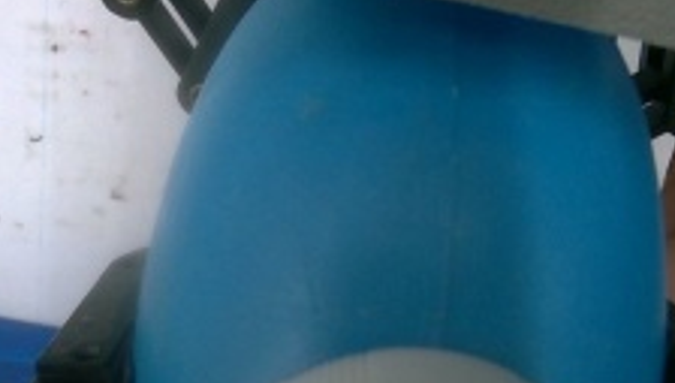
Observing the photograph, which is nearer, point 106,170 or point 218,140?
point 218,140

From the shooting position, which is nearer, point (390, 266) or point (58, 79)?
point (390, 266)

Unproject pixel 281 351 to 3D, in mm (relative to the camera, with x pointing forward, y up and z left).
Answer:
(66, -17, 6)

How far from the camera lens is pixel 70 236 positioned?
1.104 ft

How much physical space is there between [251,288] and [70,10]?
0.285m

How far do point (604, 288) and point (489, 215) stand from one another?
0.052 ft

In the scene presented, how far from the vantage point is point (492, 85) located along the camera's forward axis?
0.071 m

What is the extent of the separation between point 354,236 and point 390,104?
0.015 m

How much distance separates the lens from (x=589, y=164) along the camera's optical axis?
73 millimetres

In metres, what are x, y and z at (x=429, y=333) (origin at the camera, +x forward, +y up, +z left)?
(0.066, -0.014, -0.009)

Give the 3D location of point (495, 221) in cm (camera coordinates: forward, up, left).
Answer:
(6.8, -0.3, -1.6)

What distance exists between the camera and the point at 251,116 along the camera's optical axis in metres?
0.074

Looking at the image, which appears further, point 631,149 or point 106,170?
point 106,170

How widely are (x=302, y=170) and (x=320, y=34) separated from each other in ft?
0.053

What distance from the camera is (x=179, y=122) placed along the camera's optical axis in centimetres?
32.0

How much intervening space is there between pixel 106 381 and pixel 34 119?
0.287 meters

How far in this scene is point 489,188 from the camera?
69 mm

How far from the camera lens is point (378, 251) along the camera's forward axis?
67mm

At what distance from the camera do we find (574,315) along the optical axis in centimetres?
6.9

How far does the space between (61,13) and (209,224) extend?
28.0 cm

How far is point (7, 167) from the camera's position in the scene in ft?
1.079
